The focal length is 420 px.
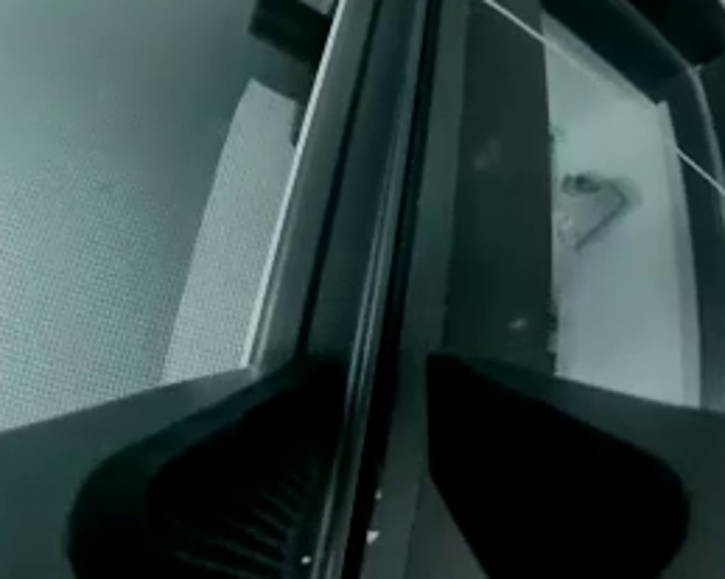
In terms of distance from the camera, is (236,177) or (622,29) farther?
(622,29)

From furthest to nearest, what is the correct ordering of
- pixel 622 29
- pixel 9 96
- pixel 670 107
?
pixel 670 107
pixel 622 29
pixel 9 96

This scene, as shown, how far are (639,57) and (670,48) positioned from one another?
0.066 m

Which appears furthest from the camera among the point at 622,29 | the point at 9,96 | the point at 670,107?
the point at 670,107

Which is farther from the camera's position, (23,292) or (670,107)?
(670,107)

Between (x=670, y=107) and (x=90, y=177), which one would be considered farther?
(x=670, y=107)

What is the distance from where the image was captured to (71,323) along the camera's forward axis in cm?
16.0

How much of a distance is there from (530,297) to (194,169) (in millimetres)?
157

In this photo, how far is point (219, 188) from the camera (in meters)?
0.189

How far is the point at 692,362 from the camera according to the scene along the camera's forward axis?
0.561m

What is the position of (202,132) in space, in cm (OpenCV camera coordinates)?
(-7.8, -7.2, 18.6)

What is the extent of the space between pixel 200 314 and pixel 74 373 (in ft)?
0.192

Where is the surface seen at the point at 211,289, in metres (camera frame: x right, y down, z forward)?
(-0.067, 0.002, 0.187)

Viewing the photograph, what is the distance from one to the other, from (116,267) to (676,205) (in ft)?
2.544

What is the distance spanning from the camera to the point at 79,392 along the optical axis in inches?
6.44

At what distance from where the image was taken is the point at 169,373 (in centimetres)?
17.8

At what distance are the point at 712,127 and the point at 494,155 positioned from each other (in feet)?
2.395

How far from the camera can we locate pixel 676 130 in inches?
24.06

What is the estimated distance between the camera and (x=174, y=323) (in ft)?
0.589

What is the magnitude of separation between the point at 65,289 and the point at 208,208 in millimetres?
71

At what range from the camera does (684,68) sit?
1.936 feet

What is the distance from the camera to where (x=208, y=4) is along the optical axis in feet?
0.609

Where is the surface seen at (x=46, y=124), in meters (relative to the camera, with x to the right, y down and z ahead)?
(-0.142, -0.065, 0.152)
